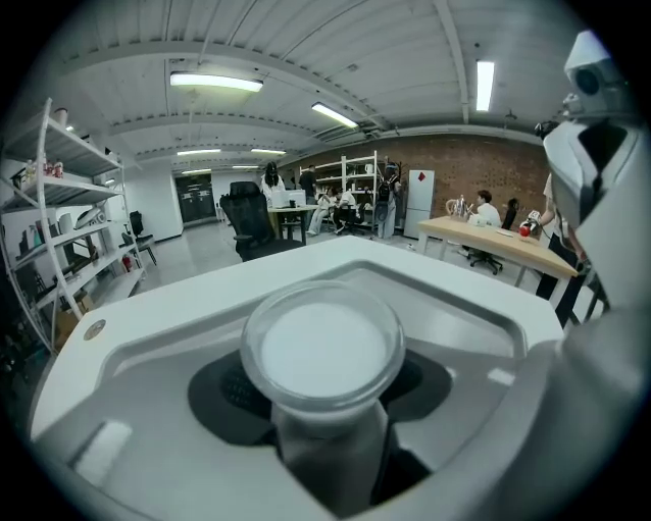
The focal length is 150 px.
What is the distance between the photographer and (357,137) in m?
2.58

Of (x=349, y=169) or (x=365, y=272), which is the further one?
(x=349, y=169)

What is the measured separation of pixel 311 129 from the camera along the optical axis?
265.1cm

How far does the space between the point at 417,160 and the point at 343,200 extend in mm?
1591

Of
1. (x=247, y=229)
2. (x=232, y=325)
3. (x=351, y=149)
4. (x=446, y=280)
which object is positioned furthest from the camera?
(x=351, y=149)

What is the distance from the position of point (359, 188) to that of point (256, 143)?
2770 millimetres

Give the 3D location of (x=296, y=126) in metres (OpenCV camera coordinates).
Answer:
(-0.576, -2.659, 2.452)

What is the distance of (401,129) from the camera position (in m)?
1.96

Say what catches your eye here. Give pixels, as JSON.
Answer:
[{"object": "cup", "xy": [322, 350]}]

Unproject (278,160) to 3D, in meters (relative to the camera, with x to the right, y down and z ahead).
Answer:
(-1.529, -3.230, 4.326)

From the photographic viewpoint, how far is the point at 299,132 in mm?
2536

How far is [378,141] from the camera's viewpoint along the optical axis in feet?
8.32

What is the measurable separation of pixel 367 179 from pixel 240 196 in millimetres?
2669

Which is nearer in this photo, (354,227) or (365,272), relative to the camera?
(365,272)

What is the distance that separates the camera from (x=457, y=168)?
181.0cm

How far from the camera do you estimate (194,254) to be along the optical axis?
203.5 centimetres

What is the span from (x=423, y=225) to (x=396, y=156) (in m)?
2.69

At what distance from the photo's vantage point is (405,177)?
2312 millimetres
